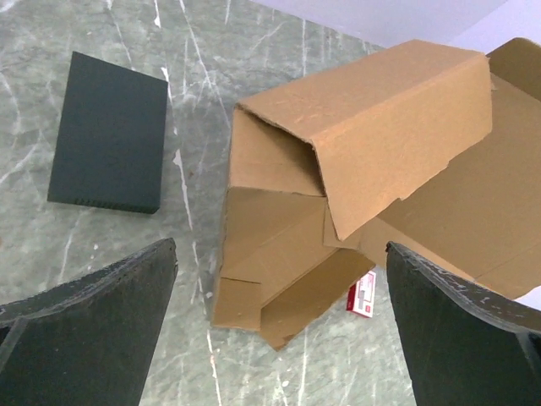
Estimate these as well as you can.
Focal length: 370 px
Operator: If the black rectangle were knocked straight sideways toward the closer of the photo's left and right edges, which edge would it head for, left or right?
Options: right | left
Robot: left
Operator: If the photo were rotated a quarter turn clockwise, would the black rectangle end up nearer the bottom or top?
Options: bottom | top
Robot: top
